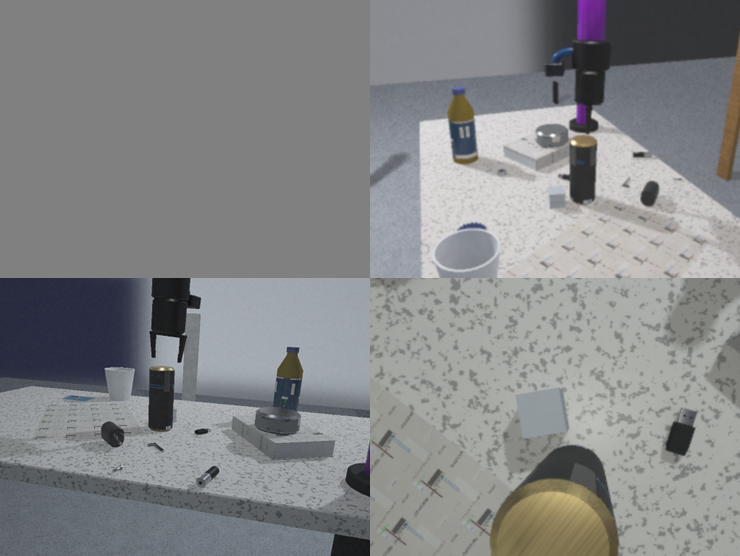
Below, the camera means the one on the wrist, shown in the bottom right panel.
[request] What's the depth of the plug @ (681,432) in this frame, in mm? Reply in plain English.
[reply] Looking through the camera, the plug @ (681,432) is about 235 millimeters away.
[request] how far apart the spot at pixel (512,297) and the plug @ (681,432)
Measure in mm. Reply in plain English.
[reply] The Euclidean distance from the spot at pixel (512,297) to the plug @ (681,432) measures 172 millimeters.
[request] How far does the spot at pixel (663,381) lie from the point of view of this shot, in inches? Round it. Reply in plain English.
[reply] The range from the camera to the spot at pixel (663,381) is 10 inches.
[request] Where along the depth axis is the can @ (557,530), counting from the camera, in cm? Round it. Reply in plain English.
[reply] The distance from the camera to the can @ (557,530) is 12 centimeters.
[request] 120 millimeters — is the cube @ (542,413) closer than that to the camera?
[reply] no
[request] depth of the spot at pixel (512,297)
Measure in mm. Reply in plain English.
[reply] Looking through the camera, the spot at pixel (512,297) is about 257 millimeters away.
